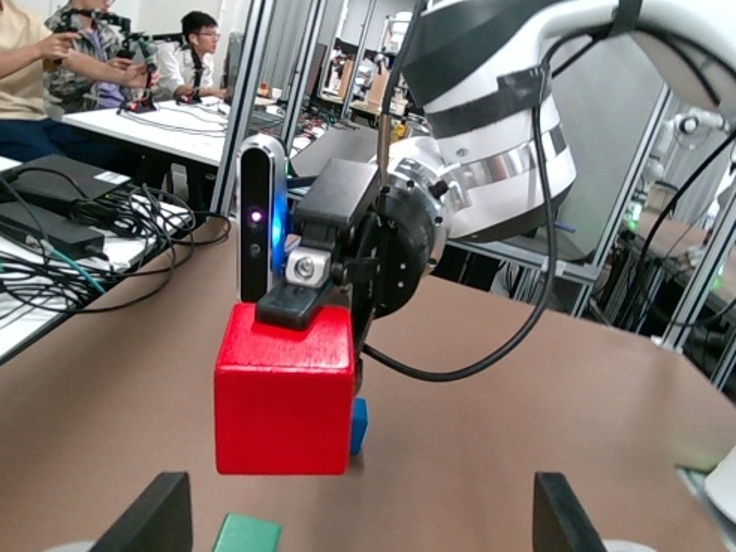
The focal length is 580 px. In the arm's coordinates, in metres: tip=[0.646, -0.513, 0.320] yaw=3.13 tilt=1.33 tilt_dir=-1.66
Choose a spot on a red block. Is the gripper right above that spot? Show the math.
Red block: at (284, 382)
Where the gripper would land: below the image
Error right in the image ≈ -0.037 m
Error up in the image ≈ 0.133 m
Image right, in the arm's axes = (cos(yaw), sin(yaw)) = (cos(3.13), sin(3.13)) = (-1.000, 0.012)
Image up, in the arm's axes = (-sin(yaw), cos(yaw)) = (-0.012, -1.000)
Move = error right × image right + error up × image up = -0.037 × (-1.000, 0.012) + 0.133 × (-0.012, -1.000) = (0.035, -0.133) m
New position = tip + move = (0.646, -0.513) + (0.035, -0.133) = (0.681, -0.646) m
Length of the move = √(0.035² + (-0.133)²) = 0.138 m
Lined up (within 0.02 m)? 0.138 ≥ 0.02, so no
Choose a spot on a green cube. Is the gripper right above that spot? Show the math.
Green cube: at (244, 549)
Where the gripper would land: below the image
Error right in the image ≈ -0.043 m
Error up in the image ≈ 0.240 m
Image right, in the arm's axes = (cos(yaw), sin(yaw)) = (cos(3.13), sin(3.13)) = (-1.000, 0.012)
Image up, in the arm's axes = (-sin(yaw), cos(yaw)) = (-0.012, -1.000)
Move = error right × image right + error up × image up = -0.043 × (-1.000, 0.012) + 0.240 × (-0.012, -1.000) = (0.040, -0.241) m
New position = tip + move = (0.646, -0.513) + (0.040, -0.241) = (0.686, -0.754) m
Length of the move = √(0.040² + (-0.241)²) = 0.244 m
Lined up (within 0.02 m)? 0.244 ≥ 0.02, so no
